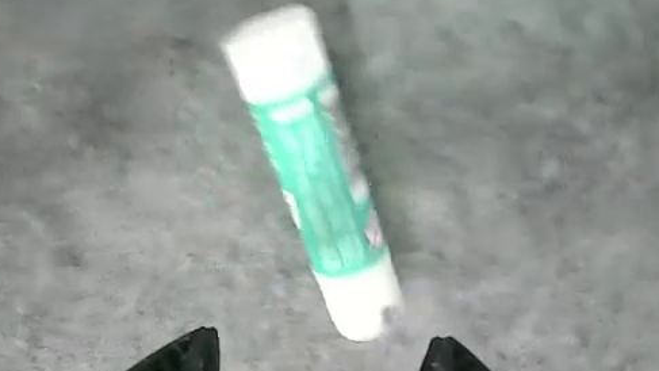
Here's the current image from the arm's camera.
Quick check: width of the green-and-white tube? 2.0 cm
Give the true size of the green-and-white tube along its longest axis. 9.2 cm
